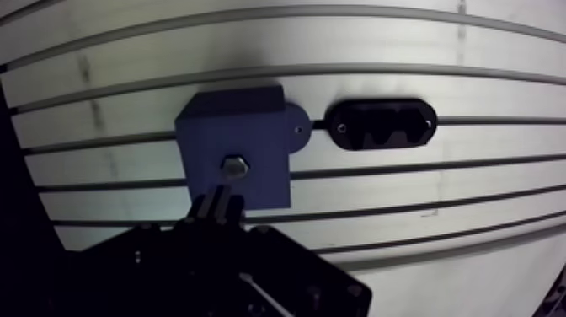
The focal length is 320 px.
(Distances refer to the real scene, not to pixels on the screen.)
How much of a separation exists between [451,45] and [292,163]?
0.19 m

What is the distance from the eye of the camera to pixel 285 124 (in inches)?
8.22

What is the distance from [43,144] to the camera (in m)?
0.28

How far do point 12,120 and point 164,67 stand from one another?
0.674 ft

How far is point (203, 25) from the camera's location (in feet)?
0.79

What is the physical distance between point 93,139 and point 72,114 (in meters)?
0.04

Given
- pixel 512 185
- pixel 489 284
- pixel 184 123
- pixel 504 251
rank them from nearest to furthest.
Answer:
1. pixel 184 123
2. pixel 512 185
3. pixel 504 251
4. pixel 489 284

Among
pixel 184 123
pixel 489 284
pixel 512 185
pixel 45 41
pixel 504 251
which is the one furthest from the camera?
pixel 489 284

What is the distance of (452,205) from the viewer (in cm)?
33.2

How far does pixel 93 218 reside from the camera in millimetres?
328

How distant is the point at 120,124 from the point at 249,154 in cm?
14.6

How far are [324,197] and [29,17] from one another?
0.35 m

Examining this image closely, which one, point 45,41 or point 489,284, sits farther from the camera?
point 489,284

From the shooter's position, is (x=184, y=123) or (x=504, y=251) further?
(x=504, y=251)

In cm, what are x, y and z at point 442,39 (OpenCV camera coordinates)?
(14.5, -11.4, 24.5)

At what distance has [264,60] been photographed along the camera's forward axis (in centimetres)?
25.5

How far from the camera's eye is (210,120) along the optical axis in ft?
0.68

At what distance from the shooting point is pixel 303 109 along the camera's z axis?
272 mm

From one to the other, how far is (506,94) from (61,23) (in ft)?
1.45

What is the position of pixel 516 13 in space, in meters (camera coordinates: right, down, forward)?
(0.233, -0.151, 0.227)

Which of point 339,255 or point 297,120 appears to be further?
point 339,255

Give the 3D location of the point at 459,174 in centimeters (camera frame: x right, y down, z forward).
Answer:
(19.5, 0.8, 31.2)

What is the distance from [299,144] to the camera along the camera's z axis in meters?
0.28
